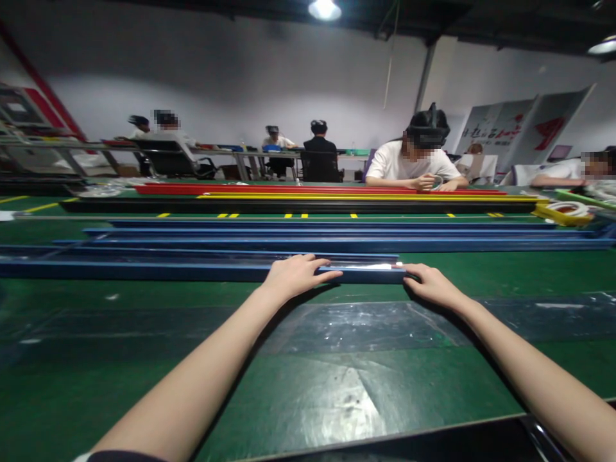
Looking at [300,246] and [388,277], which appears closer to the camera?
[388,277]

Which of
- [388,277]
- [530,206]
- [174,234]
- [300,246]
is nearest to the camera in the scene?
[388,277]

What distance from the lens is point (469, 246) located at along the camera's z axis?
43.4 cm

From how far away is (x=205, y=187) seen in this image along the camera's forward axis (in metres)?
1.003

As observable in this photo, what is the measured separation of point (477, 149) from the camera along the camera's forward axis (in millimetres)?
2713

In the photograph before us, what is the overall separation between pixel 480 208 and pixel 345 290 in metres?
0.759

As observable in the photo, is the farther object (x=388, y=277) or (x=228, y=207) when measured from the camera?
(x=228, y=207)

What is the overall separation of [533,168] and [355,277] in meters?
2.657

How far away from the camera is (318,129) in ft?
9.623

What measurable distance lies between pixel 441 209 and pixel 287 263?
690 millimetres

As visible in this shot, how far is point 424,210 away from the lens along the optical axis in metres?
0.722

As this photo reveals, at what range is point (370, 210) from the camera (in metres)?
0.736

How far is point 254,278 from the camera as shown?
39.9 cm

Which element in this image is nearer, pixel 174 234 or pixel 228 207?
pixel 174 234

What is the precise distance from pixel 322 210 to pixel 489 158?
396.2 cm

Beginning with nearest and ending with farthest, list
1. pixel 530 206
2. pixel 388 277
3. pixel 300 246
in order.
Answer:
pixel 388 277 → pixel 300 246 → pixel 530 206

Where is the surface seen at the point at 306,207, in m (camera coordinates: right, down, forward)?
(-0.003, -0.116, 0.790)

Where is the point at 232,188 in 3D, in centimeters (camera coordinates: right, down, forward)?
(-30.7, -23.7, 96.1)

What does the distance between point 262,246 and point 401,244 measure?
1.027ft

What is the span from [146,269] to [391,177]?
3.921ft

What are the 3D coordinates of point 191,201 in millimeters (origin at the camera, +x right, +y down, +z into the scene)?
(-425, -145, 889)

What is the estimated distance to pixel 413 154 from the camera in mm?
1068

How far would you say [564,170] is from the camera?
1164 mm
